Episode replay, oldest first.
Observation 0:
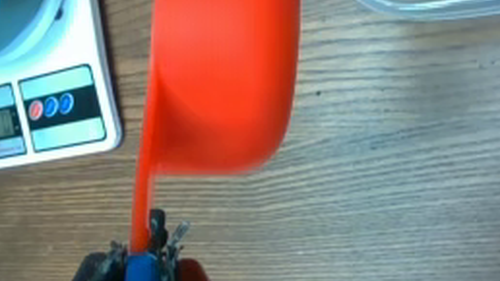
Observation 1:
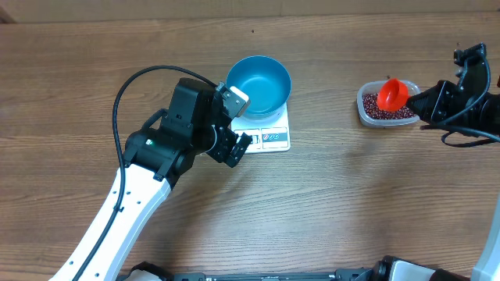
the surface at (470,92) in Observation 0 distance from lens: 14.4 inches
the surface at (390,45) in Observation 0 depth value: 14.9 inches
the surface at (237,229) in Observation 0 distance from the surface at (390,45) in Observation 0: 6.0 inches
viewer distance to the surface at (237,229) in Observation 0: 16.6 inches
